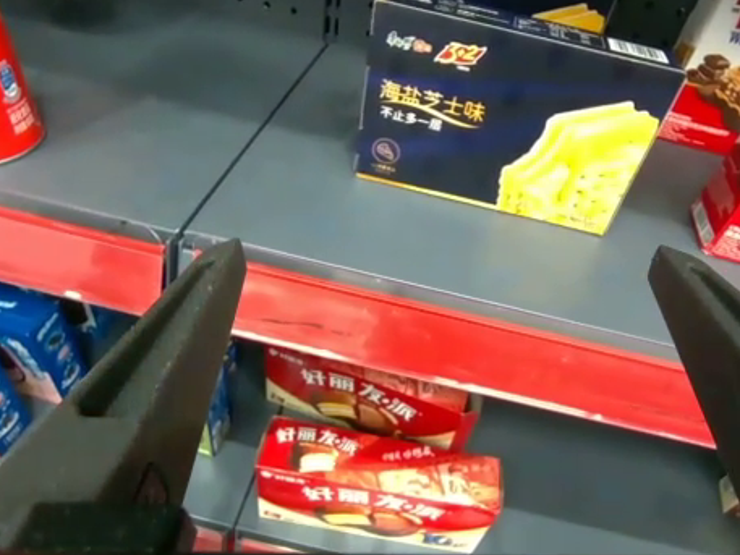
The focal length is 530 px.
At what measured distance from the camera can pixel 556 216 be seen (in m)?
0.33

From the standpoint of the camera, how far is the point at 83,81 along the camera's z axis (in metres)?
0.38

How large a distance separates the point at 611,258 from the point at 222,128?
10.30 inches

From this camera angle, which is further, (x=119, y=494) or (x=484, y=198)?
(x=484, y=198)

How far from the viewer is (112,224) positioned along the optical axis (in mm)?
288

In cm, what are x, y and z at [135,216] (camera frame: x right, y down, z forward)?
(-12.3, -3.2, 28.9)

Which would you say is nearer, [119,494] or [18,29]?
[119,494]

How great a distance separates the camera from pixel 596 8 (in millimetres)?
400

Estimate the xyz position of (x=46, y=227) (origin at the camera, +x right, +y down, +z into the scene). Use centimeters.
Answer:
(-16.7, -2.6, 28.7)

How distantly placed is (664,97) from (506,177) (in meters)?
0.10

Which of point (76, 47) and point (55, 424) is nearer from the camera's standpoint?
point (55, 424)

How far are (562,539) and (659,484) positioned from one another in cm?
16.9

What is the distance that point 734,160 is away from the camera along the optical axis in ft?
1.04

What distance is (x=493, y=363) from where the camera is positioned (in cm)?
27.8

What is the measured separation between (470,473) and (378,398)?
137 millimetres

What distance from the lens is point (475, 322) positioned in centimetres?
26.9

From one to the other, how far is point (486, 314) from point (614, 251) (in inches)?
4.11

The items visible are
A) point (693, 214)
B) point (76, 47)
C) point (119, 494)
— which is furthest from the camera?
point (76, 47)

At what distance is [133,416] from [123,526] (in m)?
0.02

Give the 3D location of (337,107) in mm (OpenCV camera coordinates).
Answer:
(-23, -124, 389)

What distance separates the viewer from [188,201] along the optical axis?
301 mm

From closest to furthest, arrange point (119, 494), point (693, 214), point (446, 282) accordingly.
1. point (119, 494)
2. point (446, 282)
3. point (693, 214)

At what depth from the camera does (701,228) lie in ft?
1.09
